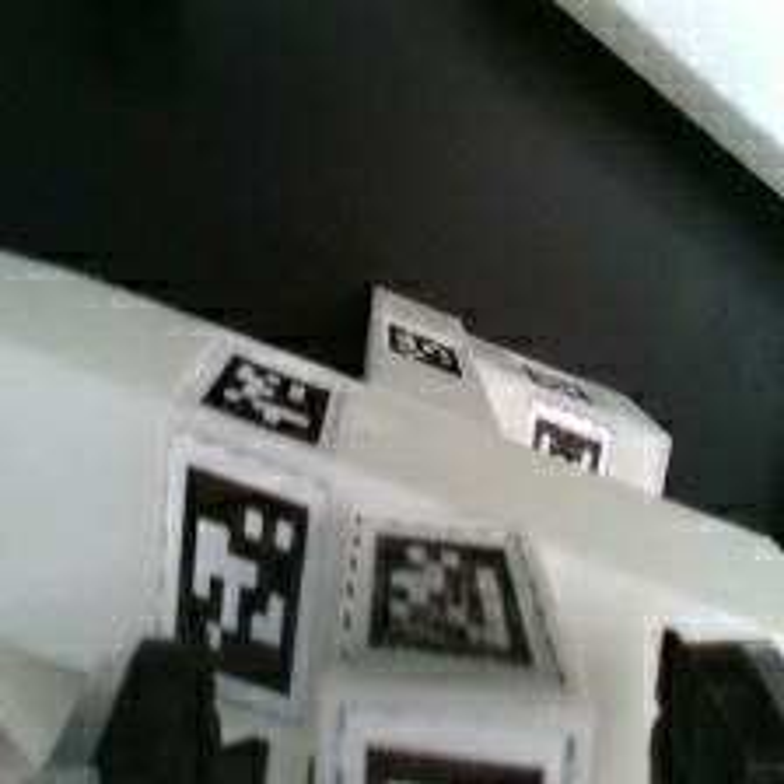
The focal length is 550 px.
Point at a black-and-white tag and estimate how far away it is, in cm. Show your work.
Location: (243, 544)
Edge pixels: (166, 568), (313, 584)
Span in the image = sqrt((313 - 166)^2 + (584 - 568)^2) = 148 px
Physical span: about 2.5 cm
Distance from the camera = focal length * physical span / span in the image = 550 * 2.5 / 148 = 9.3 cm
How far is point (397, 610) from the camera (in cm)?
6.5
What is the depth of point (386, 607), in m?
0.07
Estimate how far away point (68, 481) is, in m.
0.09
